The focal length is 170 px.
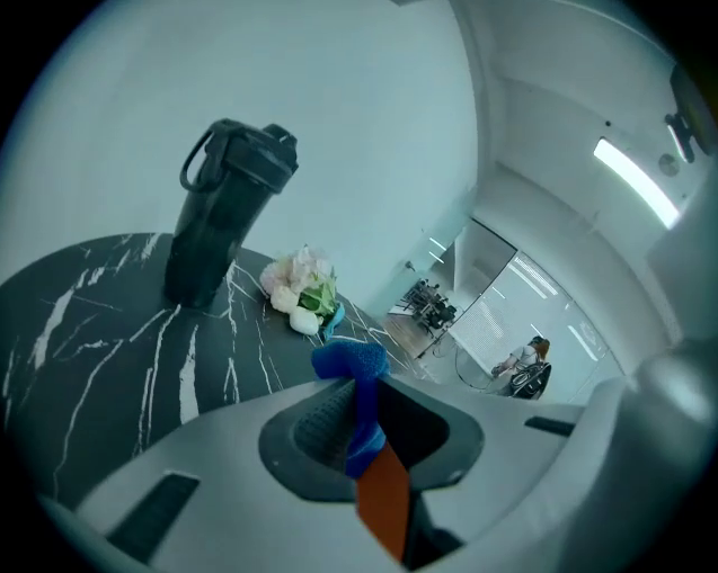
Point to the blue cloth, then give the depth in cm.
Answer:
[353,364], 9.9 cm

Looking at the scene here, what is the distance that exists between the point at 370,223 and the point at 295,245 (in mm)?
579

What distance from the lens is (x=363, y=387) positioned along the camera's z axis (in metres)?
0.095

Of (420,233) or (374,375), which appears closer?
(374,375)

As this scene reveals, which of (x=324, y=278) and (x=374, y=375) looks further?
(x=324, y=278)

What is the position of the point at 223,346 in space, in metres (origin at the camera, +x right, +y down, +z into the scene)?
(-0.148, 0.065, 0.152)

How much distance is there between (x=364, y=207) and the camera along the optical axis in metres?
1.110

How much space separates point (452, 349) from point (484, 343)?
22.74 inches

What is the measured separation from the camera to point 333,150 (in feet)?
2.376

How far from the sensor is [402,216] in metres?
1.414

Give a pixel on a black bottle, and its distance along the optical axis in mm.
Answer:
(223, 212), 123 mm

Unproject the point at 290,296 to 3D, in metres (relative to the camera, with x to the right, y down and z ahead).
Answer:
(-0.109, 0.016, 0.259)

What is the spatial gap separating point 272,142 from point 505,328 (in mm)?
2840

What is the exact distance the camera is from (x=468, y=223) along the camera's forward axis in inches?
93.47

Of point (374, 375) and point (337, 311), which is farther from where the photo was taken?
point (337, 311)

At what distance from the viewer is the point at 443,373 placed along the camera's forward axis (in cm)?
192.7

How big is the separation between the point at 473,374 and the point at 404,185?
2218 mm

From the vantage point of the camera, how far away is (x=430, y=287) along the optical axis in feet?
14.063

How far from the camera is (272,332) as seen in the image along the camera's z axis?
221 millimetres
